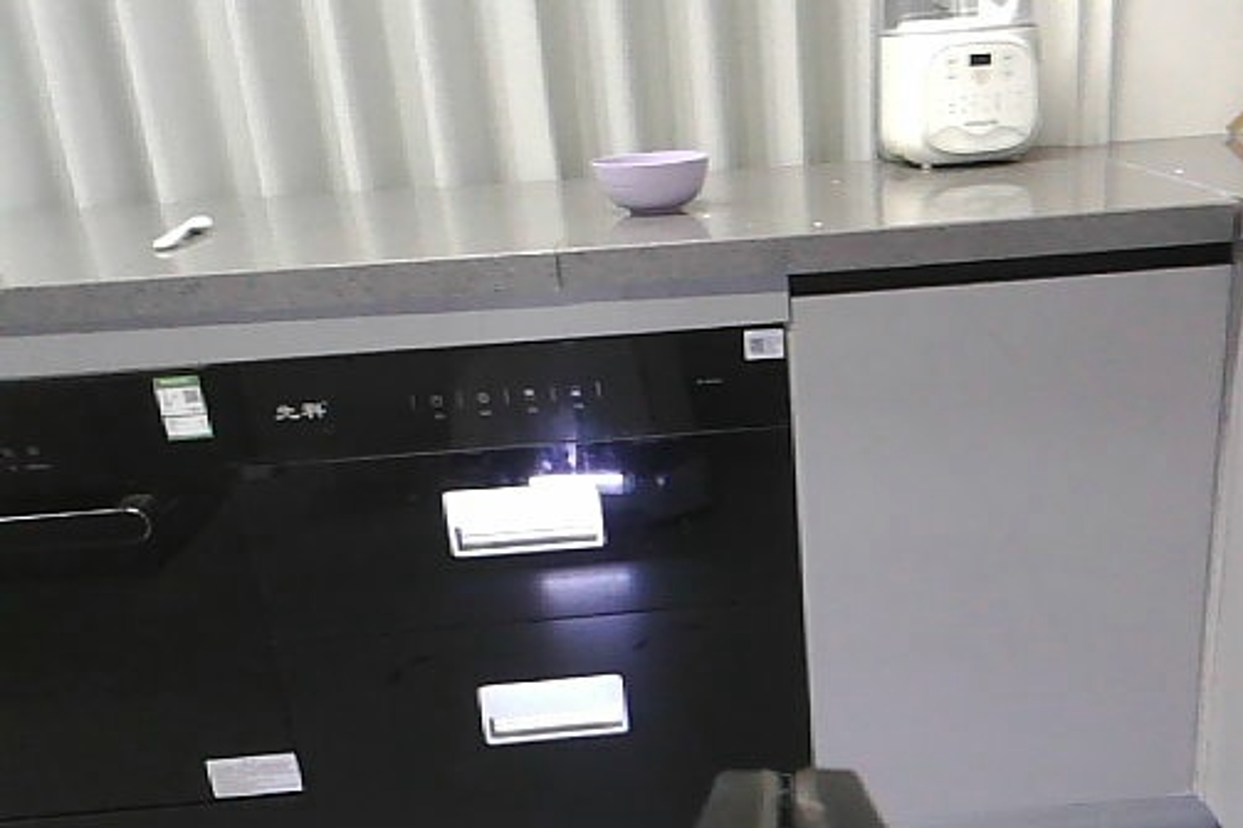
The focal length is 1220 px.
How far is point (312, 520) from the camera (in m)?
1.30
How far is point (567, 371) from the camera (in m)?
1.26
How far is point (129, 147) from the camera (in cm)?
178.1
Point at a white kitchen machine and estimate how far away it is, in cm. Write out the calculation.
Location: (957, 60)
Edge pixels: (881, 84), (1037, 80)
Apparent size = √((1037 − 881)² + (84 − 80)²) = 156 px
Physical size ≈ 20.7 cm
Distance = focal length × physical size ÷ apparent size = 1220 × 20.7 ÷ 156 = 161.9 cm
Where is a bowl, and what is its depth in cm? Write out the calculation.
Location: (651, 184)
Edge pixels: (599, 182), (700, 182)
Apparent size = 700 − 599 = 101 px
Physical size ≈ 11.2 cm
Distance = focal length × physical size ÷ apparent size = 1220 × 11.2 ÷ 101 = 135.3 cm
